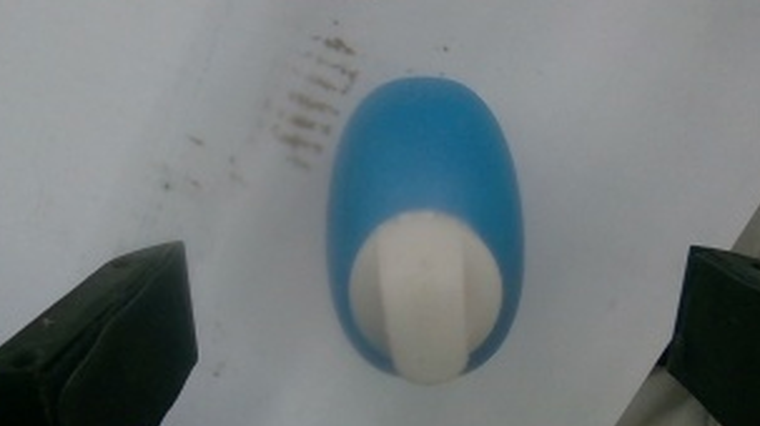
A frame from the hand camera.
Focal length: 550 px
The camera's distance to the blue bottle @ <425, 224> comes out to 117 mm.
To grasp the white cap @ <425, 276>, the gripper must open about 31 mm.
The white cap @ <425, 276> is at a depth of 110 mm.
